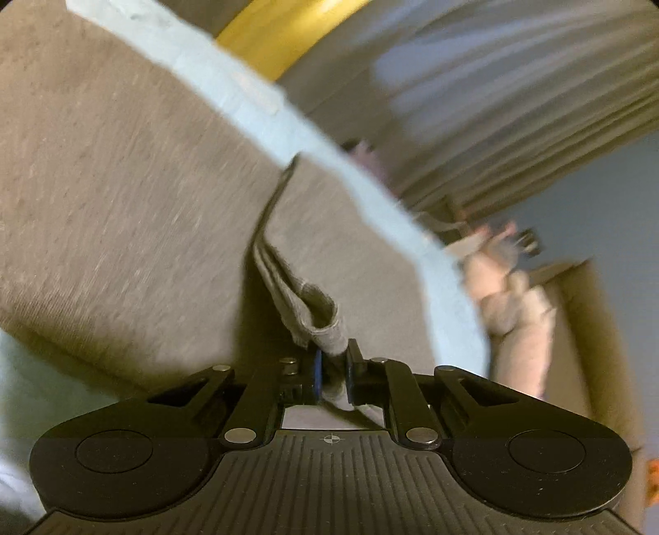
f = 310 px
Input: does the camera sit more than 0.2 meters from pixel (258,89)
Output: Yes.
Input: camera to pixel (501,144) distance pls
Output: 1.244 meters.
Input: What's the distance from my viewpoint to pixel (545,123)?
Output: 1.107 meters.
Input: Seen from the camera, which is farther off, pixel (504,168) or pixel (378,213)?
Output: Pixel (504,168).
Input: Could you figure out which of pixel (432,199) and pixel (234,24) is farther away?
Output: Pixel (432,199).
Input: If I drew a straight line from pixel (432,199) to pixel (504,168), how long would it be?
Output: 0.436 meters.
